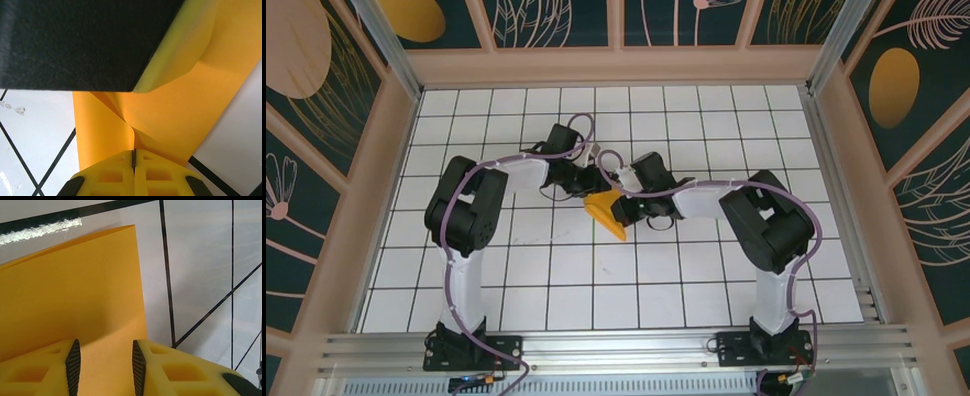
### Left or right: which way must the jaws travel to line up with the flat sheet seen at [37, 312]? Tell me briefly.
Easy: left.

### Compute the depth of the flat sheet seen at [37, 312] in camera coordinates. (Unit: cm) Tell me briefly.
7.9 centimetres or so.

